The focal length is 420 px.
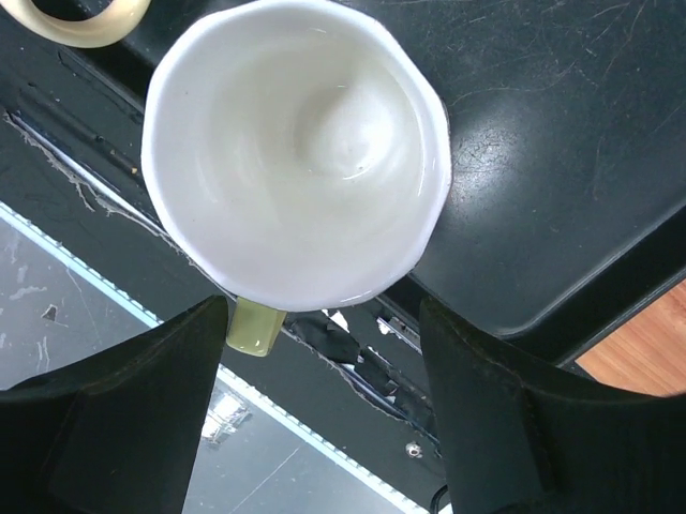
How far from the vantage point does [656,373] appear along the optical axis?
23.6 cm

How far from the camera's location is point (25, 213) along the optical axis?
252 millimetres

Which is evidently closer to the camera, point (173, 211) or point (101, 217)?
point (173, 211)

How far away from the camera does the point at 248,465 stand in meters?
0.306

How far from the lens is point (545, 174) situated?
206 millimetres

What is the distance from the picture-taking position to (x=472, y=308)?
23.8cm

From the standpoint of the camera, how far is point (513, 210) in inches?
8.44

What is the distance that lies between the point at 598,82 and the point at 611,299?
0.347 ft

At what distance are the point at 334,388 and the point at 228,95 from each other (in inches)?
7.80

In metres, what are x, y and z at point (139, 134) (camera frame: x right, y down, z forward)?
(-0.108, -0.065, 0.223)

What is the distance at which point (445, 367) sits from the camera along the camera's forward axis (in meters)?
0.118

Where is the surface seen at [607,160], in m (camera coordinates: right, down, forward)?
(0.129, -0.046, 0.199)

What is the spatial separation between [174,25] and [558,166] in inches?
7.96

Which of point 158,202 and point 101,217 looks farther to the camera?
point 101,217

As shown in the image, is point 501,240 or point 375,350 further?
point 375,350

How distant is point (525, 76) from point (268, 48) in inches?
5.23

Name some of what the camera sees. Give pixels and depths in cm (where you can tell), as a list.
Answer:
- white cup (294, 150)
- black tray (557, 161): 20.3 cm

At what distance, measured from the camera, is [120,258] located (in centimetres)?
25.4
